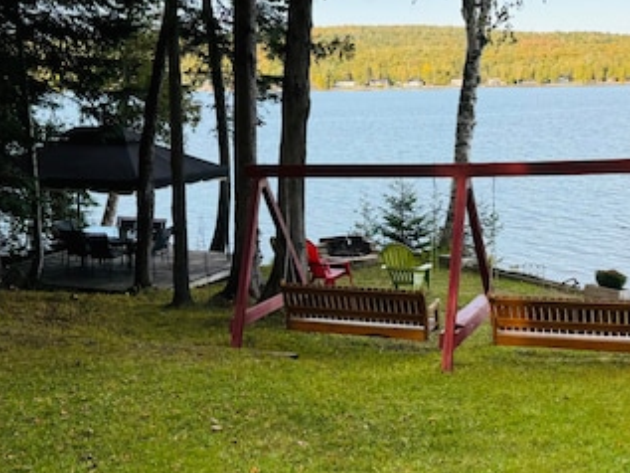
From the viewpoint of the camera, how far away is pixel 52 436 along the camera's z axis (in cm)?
493

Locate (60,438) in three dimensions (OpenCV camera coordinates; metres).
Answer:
(-1.49, 1.18, 4.90)

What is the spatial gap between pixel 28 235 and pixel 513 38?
10.4 meters

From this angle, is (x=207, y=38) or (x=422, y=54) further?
(x=422, y=54)

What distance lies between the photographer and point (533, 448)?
4.68 m

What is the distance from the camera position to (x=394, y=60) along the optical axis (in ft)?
175

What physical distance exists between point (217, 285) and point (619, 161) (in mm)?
8677

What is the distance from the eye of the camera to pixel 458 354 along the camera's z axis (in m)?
7.48

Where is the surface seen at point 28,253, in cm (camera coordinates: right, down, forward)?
(-510, 30, 1492)

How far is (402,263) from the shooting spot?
10.1 meters

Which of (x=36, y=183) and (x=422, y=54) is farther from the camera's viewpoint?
(x=422, y=54)

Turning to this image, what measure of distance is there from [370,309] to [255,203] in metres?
1.56

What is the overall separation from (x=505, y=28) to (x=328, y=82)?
53.7 feet

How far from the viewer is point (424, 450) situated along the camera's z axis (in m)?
4.72

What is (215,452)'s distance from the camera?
468cm

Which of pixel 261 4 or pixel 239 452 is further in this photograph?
pixel 261 4

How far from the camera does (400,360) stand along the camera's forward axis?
7195 mm

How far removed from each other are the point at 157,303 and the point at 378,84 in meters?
46.2

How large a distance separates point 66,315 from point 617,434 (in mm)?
6945

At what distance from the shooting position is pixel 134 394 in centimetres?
582

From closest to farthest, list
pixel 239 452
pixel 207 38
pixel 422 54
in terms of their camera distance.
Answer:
pixel 239 452 → pixel 207 38 → pixel 422 54

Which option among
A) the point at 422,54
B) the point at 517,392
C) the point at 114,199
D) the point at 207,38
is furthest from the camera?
the point at 422,54

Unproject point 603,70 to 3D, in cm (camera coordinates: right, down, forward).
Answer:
(1996, -1149, 5515)
